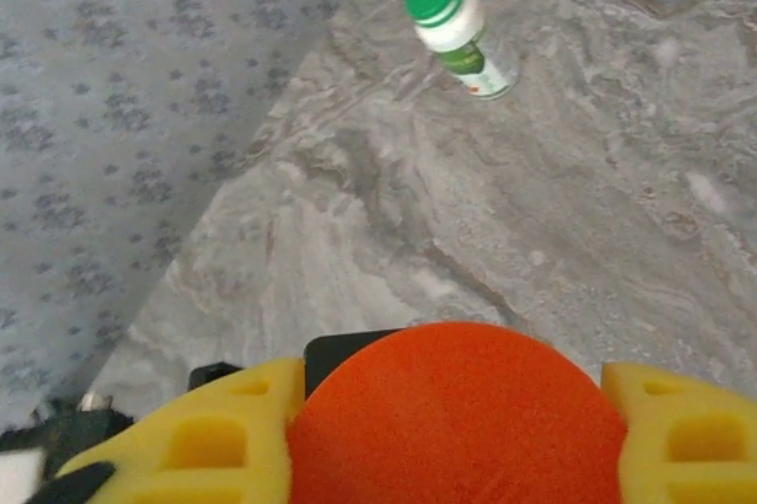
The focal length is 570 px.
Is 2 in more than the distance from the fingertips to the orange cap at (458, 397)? yes
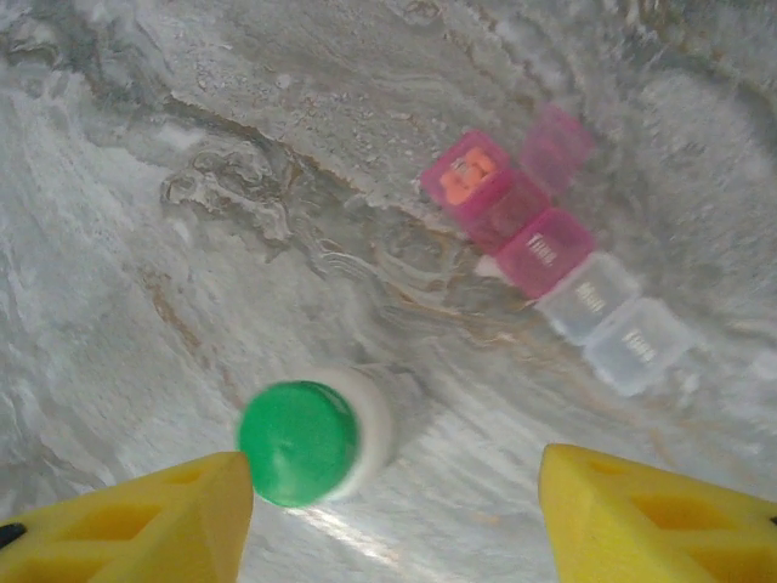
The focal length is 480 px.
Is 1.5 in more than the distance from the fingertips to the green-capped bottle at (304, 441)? no
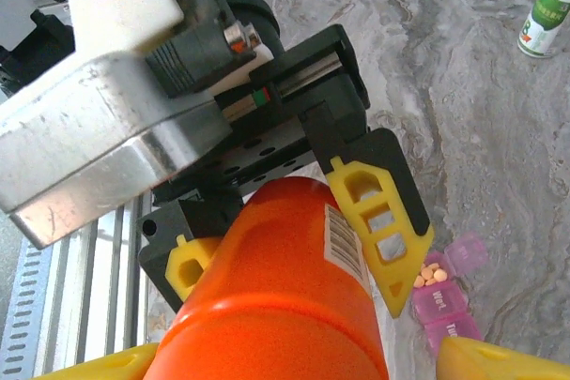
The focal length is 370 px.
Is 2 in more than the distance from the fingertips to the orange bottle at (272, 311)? yes
